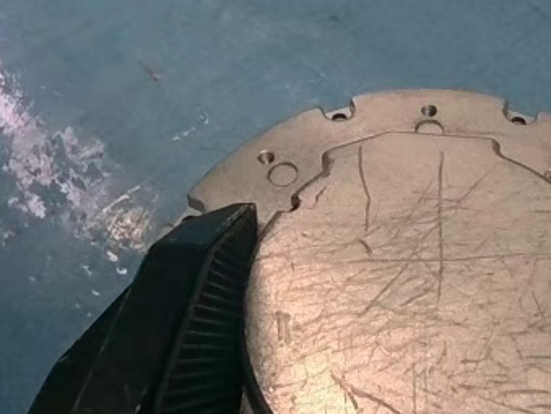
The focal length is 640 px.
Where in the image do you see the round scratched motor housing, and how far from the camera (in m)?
[439,315], 0.089 m

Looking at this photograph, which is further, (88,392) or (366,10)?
(366,10)

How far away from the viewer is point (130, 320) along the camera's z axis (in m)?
0.074

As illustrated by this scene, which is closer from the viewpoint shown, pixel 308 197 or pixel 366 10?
pixel 308 197

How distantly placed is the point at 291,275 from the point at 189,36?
0.437 ft

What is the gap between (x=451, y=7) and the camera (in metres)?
0.200

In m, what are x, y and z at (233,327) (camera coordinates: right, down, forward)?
(-0.006, 0.016, 0.091)

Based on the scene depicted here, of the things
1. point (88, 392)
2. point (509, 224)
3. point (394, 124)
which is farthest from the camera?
point (394, 124)

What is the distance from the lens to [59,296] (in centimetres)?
15.9

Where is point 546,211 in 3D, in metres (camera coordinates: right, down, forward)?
(0.043, 0.001, 0.097)

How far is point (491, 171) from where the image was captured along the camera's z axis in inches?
4.08

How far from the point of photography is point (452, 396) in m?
0.082

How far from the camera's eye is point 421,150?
0.357 feet

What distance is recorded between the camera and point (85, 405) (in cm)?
6.5

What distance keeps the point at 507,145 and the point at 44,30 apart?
16.9 cm

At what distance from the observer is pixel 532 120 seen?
0.381 ft

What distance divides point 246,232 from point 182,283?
22 millimetres

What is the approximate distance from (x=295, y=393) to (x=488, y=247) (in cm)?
3.5
